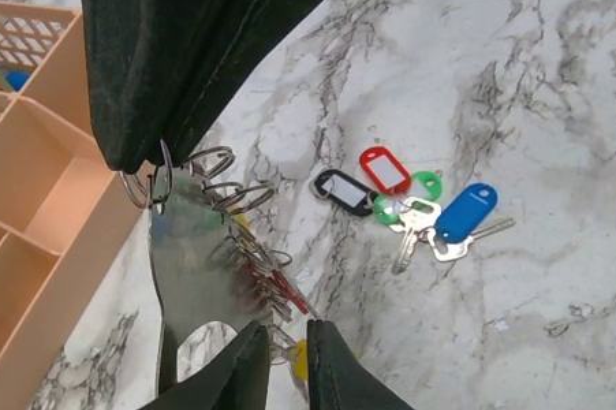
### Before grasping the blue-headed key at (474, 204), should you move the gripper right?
Yes

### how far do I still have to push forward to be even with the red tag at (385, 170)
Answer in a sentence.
The along-axis distance from the fingertips to the red tag at (385, 170) works out to 196 mm.

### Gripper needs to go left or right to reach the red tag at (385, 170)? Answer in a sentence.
To line up with the red tag at (385, 170), the gripper must shift right.

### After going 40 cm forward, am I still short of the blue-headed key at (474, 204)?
No

